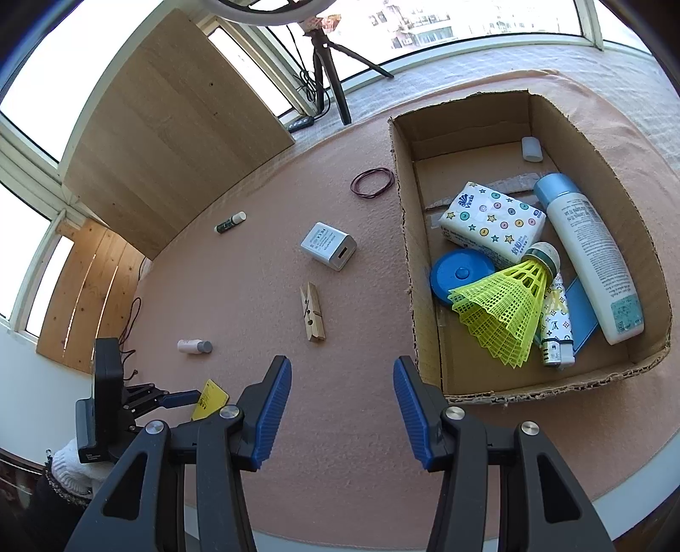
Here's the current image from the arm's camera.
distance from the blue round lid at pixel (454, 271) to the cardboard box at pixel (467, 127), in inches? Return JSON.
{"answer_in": 6.7}
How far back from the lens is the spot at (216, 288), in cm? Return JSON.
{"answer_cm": 36.4}
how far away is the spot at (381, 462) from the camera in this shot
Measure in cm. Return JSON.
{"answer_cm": 16.8}
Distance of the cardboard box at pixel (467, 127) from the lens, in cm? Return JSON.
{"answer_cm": 21.1}
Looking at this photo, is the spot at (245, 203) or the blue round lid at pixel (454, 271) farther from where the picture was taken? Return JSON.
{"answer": "spot at (245, 203)"}
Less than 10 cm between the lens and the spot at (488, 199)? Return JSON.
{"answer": false}
